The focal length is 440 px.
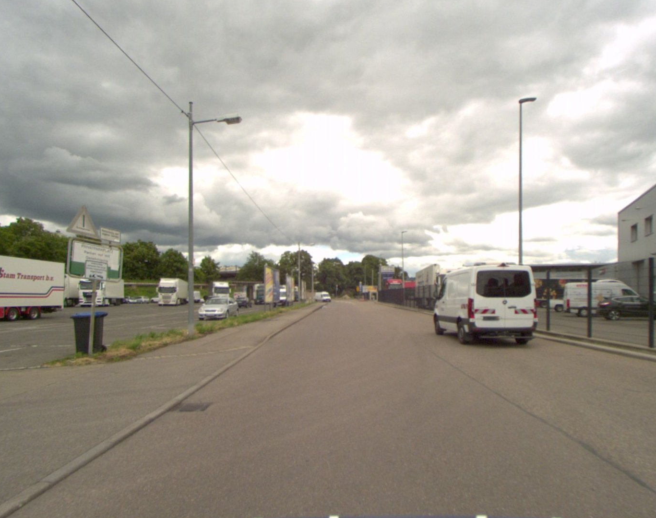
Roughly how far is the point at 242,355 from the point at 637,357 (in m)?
9.85

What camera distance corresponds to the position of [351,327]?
21.0m

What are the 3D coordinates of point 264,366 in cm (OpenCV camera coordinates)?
(-153, 264, 1044)

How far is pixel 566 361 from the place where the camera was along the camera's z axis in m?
10.1

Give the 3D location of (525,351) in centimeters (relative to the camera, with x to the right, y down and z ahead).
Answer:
(538, 255, 1160)

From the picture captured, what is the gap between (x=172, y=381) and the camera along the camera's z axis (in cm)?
846

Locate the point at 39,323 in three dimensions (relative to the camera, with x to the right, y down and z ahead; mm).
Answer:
(-17545, 4059, 26684)

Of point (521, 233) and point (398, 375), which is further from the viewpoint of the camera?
point (521, 233)

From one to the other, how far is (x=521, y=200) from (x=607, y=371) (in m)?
11.1

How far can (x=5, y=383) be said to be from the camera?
26.3 feet

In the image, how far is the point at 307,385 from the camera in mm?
8077

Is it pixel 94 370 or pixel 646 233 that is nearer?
pixel 94 370

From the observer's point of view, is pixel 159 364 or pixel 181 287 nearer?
pixel 159 364

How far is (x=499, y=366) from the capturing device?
9.40 m

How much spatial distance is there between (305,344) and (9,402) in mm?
8809

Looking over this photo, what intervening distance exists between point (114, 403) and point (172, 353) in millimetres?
5272

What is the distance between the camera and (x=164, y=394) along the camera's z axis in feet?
24.4

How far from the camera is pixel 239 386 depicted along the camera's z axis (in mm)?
8221

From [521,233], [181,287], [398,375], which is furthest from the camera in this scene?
[181,287]

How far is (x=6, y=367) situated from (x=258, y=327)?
10.7 meters

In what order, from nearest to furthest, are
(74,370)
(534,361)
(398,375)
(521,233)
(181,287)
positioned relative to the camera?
1. (398,375)
2. (74,370)
3. (534,361)
4. (521,233)
5. (181,287)

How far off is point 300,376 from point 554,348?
7.74 meters

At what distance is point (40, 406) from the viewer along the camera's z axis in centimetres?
663
